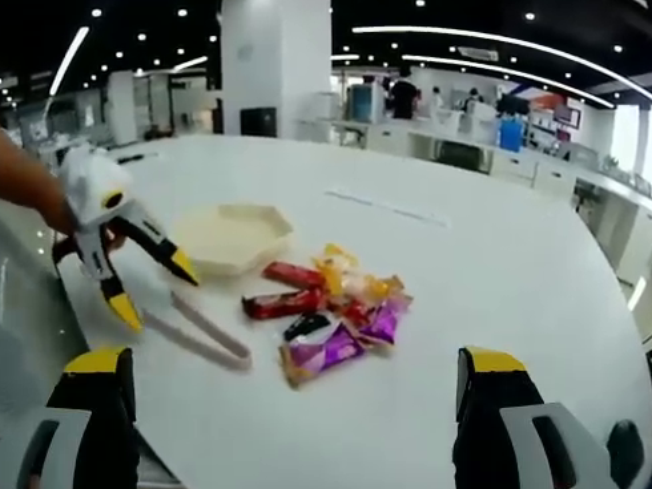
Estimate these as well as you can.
Estimate the camera's range to the snacks at pixel (333, 307). I need it in centimetres. Round it.

32 cm

Estimate the camera's range to pixel (202, 184). I need it in centimetres. Round it.

72 cm

Estimate the camera's range to pixel (280, 338). I need it in centimetres. Round it.

28 cm

Estimate the camera's range to pixel (305, 351). I need it in centimetres. Round it.

24 cm

